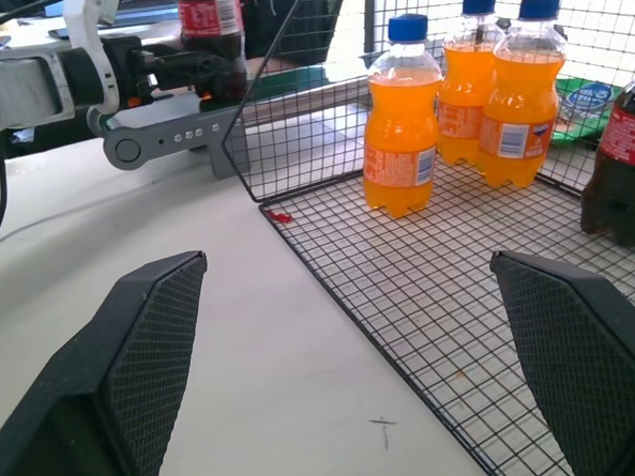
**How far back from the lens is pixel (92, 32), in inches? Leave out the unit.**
13.7

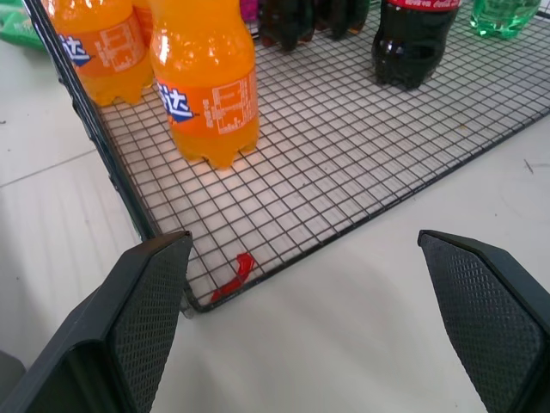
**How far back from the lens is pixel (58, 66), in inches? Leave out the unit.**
4.0

